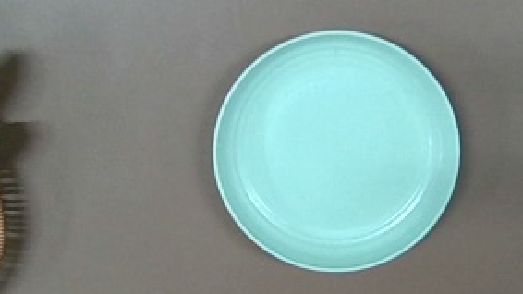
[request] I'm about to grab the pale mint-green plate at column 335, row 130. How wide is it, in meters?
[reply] Roughly 0.199 m.
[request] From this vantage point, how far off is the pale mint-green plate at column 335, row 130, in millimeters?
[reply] Looks like 596 mm.
